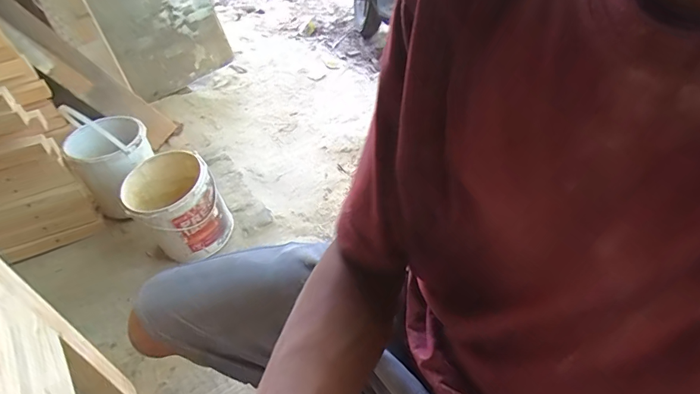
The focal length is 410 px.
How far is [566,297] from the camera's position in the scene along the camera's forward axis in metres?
0.231

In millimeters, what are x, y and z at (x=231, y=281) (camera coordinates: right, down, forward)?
(-140, 100, 487)

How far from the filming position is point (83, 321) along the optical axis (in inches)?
32.62

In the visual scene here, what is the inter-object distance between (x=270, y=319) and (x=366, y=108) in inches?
44.83

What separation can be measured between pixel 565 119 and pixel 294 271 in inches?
14.17

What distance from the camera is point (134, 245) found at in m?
1.015

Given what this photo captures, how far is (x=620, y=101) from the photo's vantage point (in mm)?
173

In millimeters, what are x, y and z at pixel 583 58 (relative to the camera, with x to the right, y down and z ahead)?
(104, -62, 182)

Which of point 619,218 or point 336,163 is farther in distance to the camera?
point 336,163

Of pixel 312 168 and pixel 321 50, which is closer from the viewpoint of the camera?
pixel 312 168

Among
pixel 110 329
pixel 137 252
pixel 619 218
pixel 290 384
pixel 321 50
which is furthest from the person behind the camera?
pixel 321 50

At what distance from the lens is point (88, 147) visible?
105.5cm

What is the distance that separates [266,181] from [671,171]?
1024 mm

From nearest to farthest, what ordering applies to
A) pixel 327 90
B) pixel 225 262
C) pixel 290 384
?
1. pixel 290 384
2. pixel 225 262
3. pixel 327 90

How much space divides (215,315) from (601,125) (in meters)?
0.420

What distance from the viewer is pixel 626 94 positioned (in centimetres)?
17.0

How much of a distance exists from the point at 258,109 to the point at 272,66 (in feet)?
1.149

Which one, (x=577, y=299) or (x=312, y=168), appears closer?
(x=577, y=299)

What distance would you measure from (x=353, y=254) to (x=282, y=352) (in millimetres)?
88

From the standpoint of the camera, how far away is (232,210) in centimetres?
102.3

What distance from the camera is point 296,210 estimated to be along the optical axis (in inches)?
41.91

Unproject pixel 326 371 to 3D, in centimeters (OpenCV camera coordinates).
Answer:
(-1.6, 11.9, 27.9)

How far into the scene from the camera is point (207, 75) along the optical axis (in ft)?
4.886
